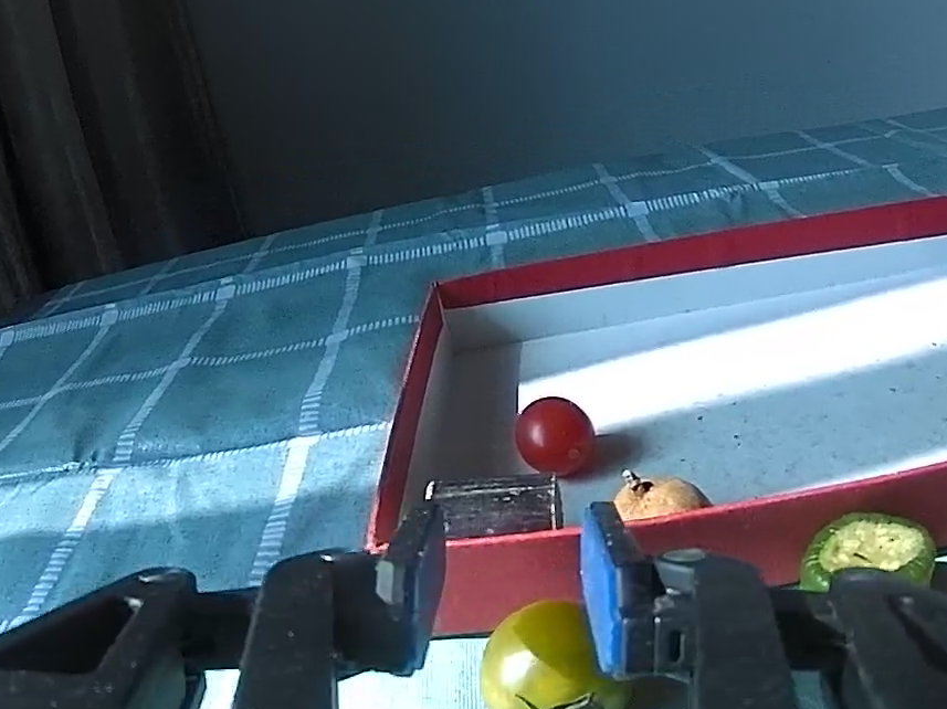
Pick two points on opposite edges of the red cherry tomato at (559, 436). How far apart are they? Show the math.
Actual size ≈ 2.5 cm
Opposite edges: (515, 436), (593, 436)
Apparent size = 593 − 515 = 78 px
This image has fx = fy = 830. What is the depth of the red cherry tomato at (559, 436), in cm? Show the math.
Depth = focal length × actual size ÷ apparent size = 830 × 2.5 ÷ 78 = 26.6 cm
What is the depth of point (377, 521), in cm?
21.1
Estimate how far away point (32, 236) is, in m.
0.894
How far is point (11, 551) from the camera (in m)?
0.272
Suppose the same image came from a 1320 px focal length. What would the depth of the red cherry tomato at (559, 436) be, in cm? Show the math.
Depth = focal length × actual size ÷ apparent size = 1320 × 2.5 ÷ 78 = 42.3 cm
